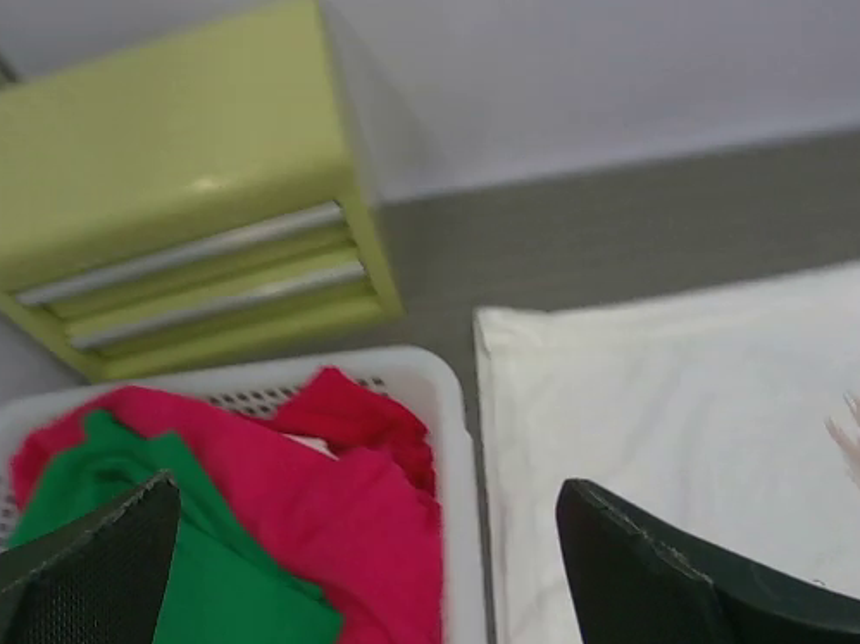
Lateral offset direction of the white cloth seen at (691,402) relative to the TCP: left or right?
Right.
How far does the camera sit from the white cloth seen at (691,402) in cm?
47.2 cm.
